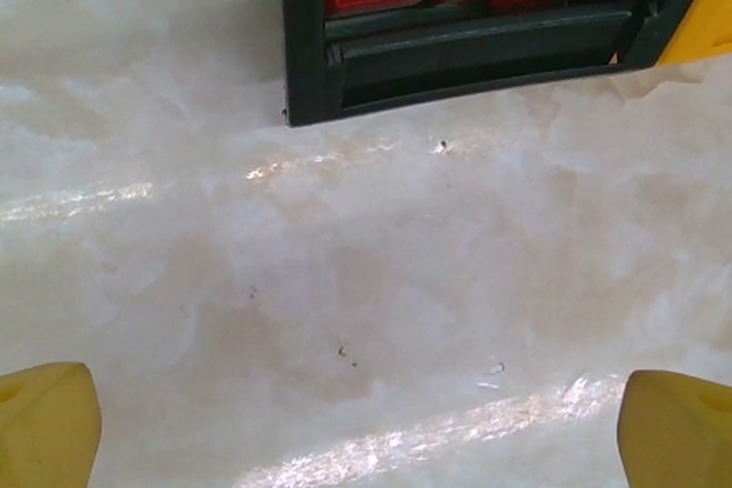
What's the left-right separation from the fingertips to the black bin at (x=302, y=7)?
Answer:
I'd say 1.3 centimeters to the left.
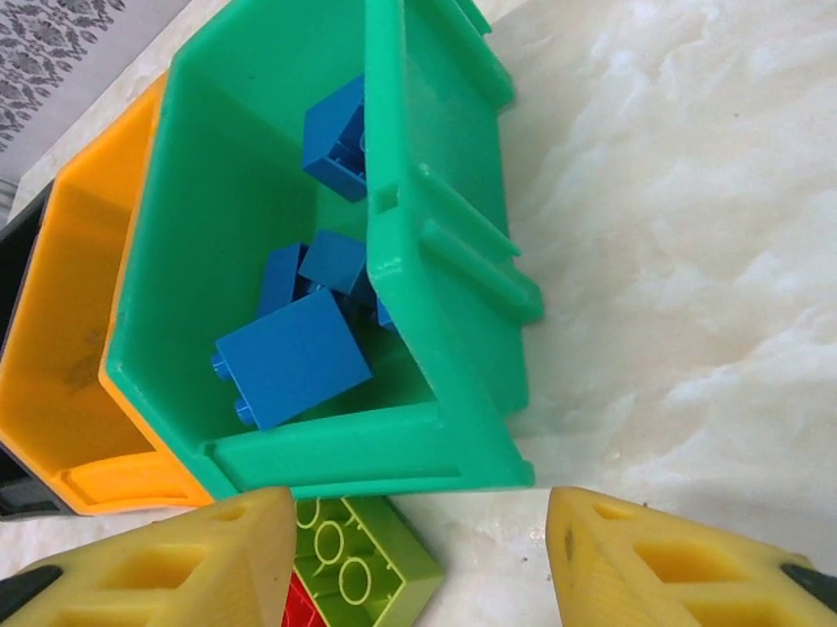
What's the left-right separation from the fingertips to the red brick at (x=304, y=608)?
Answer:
I'd say 3.8 centimeters to the left.
